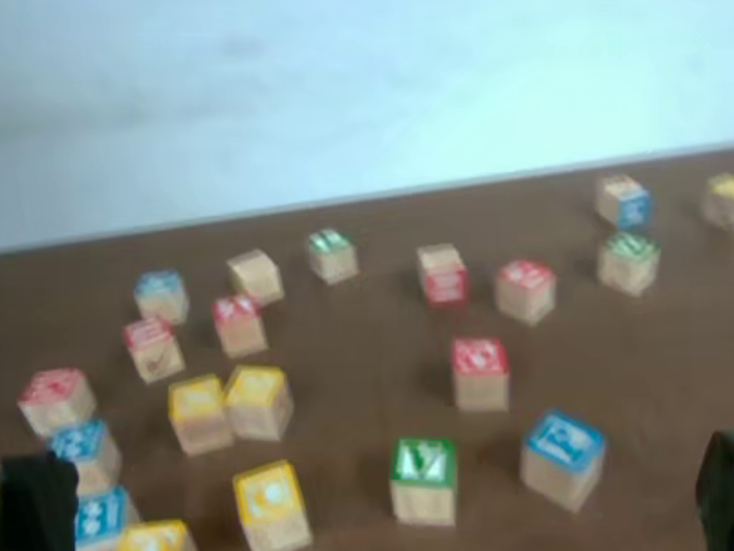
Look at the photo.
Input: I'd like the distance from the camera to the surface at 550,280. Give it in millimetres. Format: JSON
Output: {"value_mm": 438}
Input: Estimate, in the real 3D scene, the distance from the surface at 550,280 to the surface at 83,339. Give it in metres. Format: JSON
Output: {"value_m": 0.371}
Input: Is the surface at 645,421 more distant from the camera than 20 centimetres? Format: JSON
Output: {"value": true}
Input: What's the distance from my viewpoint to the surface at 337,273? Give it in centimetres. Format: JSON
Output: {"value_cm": 51.3}
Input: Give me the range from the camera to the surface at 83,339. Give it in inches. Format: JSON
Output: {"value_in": 19.0}
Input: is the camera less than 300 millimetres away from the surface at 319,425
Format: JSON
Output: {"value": false}
